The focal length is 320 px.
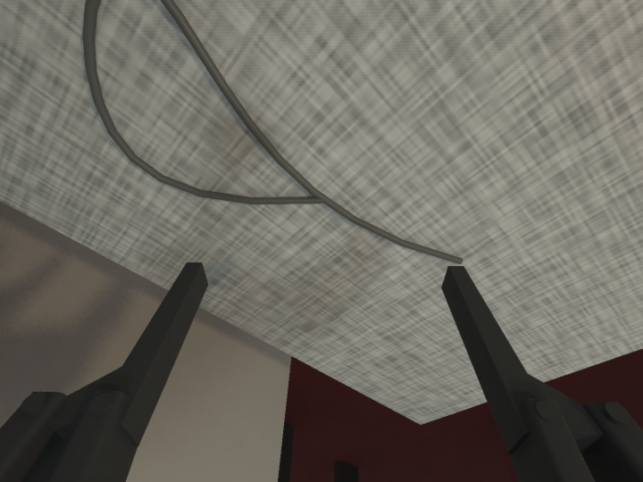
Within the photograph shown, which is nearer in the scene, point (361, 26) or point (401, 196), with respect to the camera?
point (361, 26)

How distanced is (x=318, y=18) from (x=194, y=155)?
0.373 ft

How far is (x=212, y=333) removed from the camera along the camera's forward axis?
2.330ft

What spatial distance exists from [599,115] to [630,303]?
203mm

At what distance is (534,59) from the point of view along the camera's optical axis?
0.176 meters

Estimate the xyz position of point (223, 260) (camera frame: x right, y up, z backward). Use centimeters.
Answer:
(-8.4, -1.6, -27.5)

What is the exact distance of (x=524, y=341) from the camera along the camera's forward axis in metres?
0.335

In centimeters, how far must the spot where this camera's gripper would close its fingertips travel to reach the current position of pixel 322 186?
12.3

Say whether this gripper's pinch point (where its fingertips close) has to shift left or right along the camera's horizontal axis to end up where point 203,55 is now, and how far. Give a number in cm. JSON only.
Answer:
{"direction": "left", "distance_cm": 6.5}

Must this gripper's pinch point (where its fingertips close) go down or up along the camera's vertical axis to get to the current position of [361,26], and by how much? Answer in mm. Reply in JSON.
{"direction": "up", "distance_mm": 125}

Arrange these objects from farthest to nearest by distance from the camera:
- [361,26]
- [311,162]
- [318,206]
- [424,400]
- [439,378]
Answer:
[424,400] > [439,378] > [318,206] > [311,162] > [361,26]

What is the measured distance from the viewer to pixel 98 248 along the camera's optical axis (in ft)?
0.887

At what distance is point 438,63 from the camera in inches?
7.02

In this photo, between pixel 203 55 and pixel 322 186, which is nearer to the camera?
pixel 203 55

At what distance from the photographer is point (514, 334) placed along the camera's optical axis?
0.328 meters

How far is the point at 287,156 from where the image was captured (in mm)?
215

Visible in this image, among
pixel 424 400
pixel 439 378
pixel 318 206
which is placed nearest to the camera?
pixel 318 206

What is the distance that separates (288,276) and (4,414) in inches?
17.88

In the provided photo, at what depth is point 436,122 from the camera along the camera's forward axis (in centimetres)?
19.8

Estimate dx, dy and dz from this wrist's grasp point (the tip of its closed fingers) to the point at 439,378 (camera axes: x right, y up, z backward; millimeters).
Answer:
(141, -154, -270)

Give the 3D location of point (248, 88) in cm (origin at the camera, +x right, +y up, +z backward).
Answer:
(-4.3, 9.0, -18.9)

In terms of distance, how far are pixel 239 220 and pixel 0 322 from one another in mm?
481

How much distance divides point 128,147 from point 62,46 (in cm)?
5.9

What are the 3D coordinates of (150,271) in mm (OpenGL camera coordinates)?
(-152, -27, -286)

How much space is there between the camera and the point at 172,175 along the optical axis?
226 millimetres

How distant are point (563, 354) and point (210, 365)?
1.966ft

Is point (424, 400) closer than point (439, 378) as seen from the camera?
No
